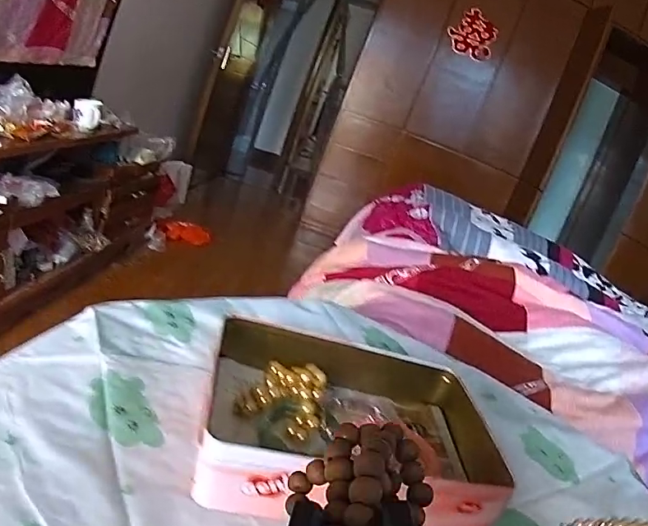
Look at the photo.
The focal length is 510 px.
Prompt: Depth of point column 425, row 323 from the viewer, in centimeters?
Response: I'd say 72.8 cm.

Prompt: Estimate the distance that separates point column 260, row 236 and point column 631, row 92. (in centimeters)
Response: ~302.6 cm

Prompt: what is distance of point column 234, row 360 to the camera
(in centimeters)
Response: I'd estimate 39.1 cm.

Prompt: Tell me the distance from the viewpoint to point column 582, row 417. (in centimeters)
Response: The camera is 64.1 cm from point column 582, row 417.

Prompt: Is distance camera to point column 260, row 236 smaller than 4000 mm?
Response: Yes.

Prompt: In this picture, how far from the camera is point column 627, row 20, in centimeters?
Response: 269.0 cm.

